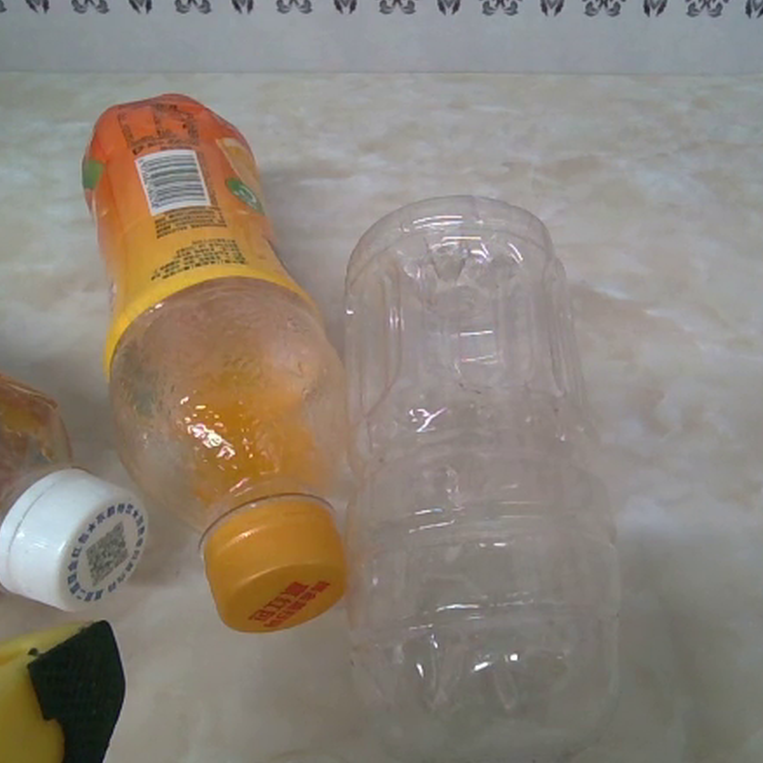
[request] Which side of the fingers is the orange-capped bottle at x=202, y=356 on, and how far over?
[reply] 0.064 metres left, more or less.
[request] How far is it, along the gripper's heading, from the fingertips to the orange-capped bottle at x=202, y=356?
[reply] Something like 0.092 metres.
